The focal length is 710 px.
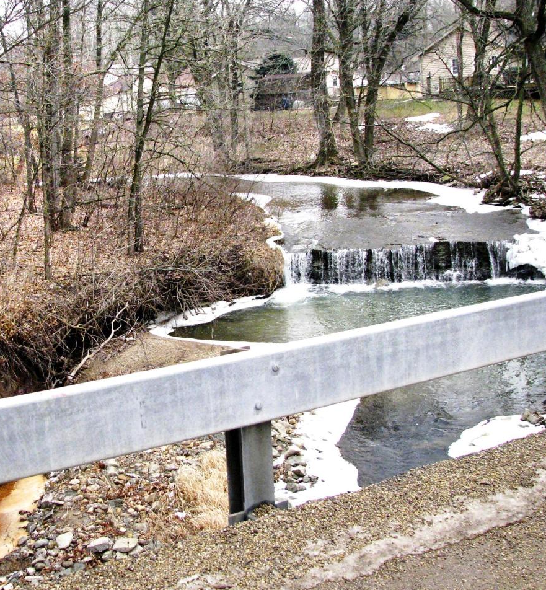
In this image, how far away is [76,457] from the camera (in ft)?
9.48

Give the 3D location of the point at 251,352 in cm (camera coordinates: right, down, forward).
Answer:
(-10, 26, 325)

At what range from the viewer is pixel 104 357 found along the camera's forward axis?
32.0 feet

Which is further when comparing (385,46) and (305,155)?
(305,155)

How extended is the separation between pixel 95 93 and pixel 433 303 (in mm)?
6970

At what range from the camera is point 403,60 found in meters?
19.0

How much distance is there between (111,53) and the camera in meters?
12.1

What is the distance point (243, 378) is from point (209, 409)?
0.68 feet

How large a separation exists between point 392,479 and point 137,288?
8.19 metres

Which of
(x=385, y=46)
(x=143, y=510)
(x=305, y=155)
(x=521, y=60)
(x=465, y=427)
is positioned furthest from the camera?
(x=305, y=155)

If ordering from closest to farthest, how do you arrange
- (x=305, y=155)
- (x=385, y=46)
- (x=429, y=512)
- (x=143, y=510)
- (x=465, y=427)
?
(x=429, y=512) < (x=143, y=510) < (x=465, y=427) < (x=385, y=46) < (x=305, y=155)

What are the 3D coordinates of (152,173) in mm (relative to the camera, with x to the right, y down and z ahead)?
(-2337, -2367, 13822)

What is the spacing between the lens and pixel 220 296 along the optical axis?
1285 cm

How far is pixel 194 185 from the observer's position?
14.9m

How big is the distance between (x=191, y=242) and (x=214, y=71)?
3.21 meters

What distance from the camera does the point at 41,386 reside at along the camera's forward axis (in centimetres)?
919

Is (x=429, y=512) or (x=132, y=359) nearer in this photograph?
(x=429, y=512)

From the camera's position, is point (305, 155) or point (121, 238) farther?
point (305, 155)

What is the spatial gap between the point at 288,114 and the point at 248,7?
15.9m

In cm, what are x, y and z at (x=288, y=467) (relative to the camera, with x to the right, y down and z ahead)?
(13, 145, 599)

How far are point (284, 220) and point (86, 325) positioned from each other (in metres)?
8.23

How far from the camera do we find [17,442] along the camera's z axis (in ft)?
9.11

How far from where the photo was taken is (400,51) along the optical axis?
2428 centimetres
